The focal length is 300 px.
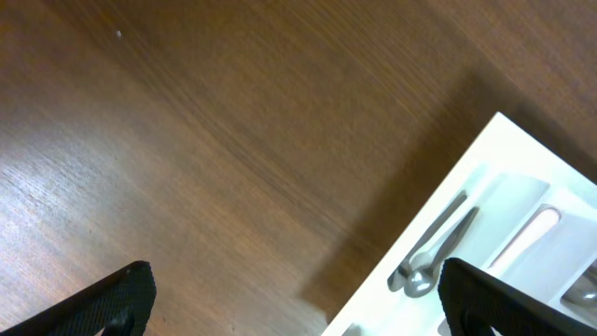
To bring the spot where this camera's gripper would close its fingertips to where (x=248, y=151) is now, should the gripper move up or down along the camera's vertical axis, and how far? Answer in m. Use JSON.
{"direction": "up", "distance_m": 0.054}

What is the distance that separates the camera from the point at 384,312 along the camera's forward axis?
369 mm

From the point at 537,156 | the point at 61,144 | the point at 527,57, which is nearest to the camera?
the point at 537,156

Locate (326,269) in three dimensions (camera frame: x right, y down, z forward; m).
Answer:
(0.033, 0.121, 0.367)

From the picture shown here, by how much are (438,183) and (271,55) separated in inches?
9.45

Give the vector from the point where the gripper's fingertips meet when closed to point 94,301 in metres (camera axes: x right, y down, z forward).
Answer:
(-0.046, -0.003, -0.026)

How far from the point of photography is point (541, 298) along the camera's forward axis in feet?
1.065

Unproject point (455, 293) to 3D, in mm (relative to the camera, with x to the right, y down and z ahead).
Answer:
(45, 36, 87)

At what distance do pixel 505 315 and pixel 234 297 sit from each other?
355mm

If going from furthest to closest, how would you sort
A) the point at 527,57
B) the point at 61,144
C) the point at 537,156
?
the point at 61,144, the point at 527,57, the point at 537,156

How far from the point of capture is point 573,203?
12.41 inches

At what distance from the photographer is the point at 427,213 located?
1.004 feet

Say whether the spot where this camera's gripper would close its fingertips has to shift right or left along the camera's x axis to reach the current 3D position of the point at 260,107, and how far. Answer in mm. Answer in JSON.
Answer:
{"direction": "left", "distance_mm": 43}

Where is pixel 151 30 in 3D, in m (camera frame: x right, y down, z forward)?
(-0.165, -0.155, 0.335)

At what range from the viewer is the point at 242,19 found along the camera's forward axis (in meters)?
0.331

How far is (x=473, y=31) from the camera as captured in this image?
0.328 m

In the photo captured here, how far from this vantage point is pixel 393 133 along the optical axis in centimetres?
34.4

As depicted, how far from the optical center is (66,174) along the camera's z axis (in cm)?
35.7

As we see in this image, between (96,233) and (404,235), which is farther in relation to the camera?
(96,233)

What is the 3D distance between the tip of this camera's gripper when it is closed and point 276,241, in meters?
0.275

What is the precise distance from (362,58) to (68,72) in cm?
33.3

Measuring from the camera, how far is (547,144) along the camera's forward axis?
0.342m

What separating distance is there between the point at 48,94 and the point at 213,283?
0.961 feet

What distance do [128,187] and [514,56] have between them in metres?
0.465

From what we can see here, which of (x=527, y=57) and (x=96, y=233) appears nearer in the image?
(x=527, y=57)

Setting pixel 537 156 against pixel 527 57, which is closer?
pixel 537 156

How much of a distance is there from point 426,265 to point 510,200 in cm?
11.7
